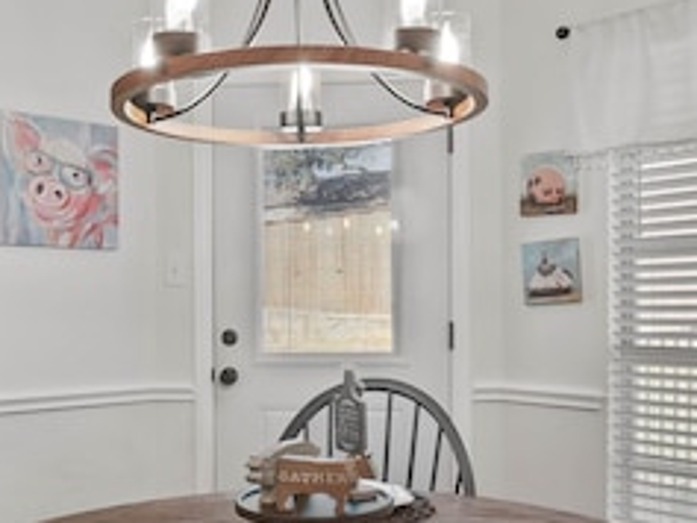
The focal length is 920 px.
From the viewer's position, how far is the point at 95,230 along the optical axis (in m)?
3.41

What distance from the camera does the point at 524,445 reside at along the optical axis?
336 cm

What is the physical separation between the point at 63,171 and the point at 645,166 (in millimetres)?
2030

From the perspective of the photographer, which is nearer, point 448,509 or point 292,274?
point 448,509

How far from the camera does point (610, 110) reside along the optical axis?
10.2 feet

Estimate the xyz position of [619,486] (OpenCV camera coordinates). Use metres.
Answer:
(0.90, 0.76, 3.09)

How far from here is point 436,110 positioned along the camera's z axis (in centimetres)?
176

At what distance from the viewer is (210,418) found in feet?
11.6

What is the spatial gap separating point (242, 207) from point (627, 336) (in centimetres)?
149

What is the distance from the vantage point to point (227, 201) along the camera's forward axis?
11.7 ft

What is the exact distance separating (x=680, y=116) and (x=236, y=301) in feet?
5.57

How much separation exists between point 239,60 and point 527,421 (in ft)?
7.47

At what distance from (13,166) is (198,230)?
73cm

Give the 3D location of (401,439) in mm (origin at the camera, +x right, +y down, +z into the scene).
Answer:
(195, 681, 3476)

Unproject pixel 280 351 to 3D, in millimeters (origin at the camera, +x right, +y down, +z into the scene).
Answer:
(-267, 350, 3513)

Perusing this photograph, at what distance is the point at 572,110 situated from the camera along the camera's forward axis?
3201mm

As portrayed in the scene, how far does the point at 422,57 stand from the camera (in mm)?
1456

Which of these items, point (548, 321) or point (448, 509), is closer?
point (448, 509)

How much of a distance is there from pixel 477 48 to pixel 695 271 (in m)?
1.16

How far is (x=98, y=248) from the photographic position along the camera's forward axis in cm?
342
